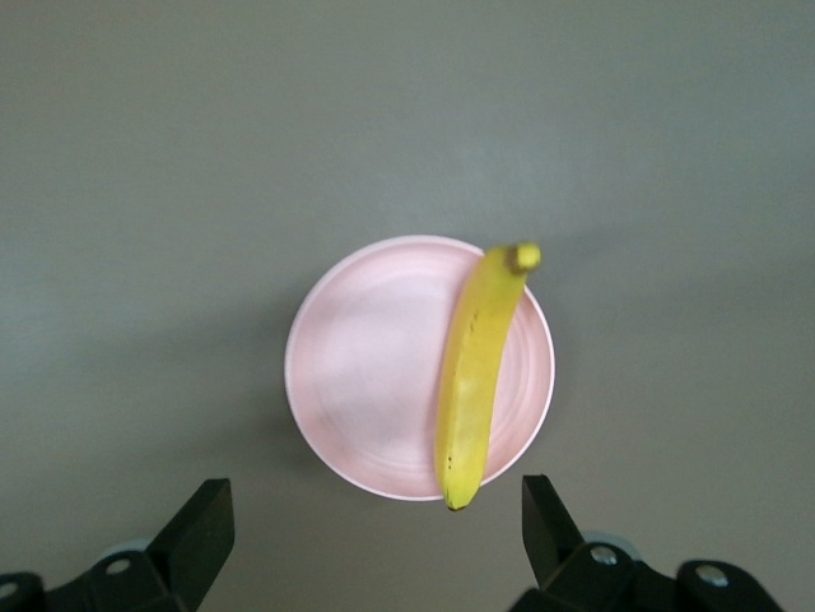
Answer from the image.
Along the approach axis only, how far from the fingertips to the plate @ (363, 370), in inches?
about 8.5 inches
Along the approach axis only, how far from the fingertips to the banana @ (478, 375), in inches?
about 7.0 inches
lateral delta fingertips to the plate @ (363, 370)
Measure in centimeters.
left by 2.3 centimeters
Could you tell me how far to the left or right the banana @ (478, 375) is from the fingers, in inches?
right by 2.3 inches
